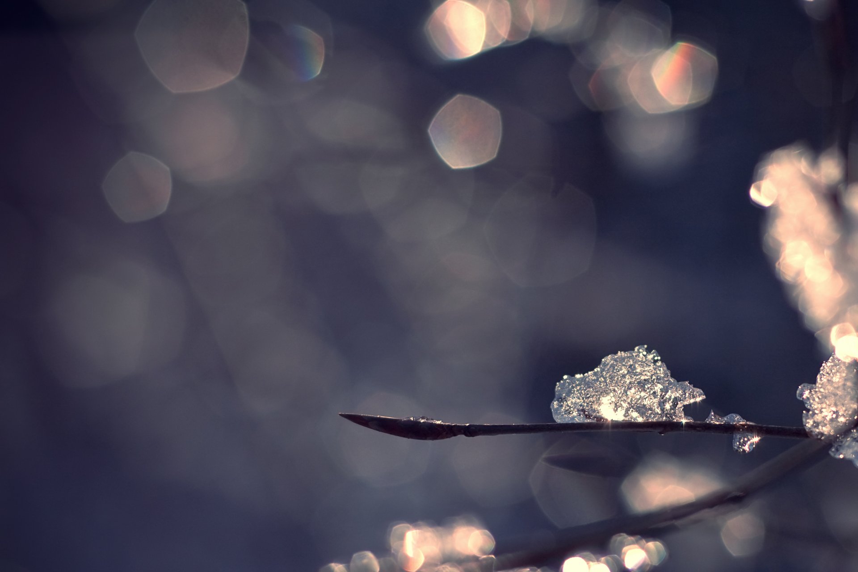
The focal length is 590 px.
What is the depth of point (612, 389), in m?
0.102
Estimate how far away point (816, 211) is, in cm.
11.5
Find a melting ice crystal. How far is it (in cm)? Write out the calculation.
Location: (624, 392)
Edges: (554, 397), (700, 390)
Span in pixels = √((700 − 554)² + (397 − 390)²) = 146 px
Physical span ≈ 2.5 cm
Distance from the camera = focal length × physical span / span in pixels = 590 × 2.5 / 146 = 10.1 cm
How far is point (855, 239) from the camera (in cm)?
10.5
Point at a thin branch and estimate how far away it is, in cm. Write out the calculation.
Location: (477, 431)
Edges: (340, 413), (806, 434)
Span in pixels = √((806 − 340)² + (434 − 413)²) = 466 px
Physical span ≈ 5.6 cm
Distance from the camera = focal length × physical span / span in pixels = 590 × 5.6 / 466 = 7.1 cm
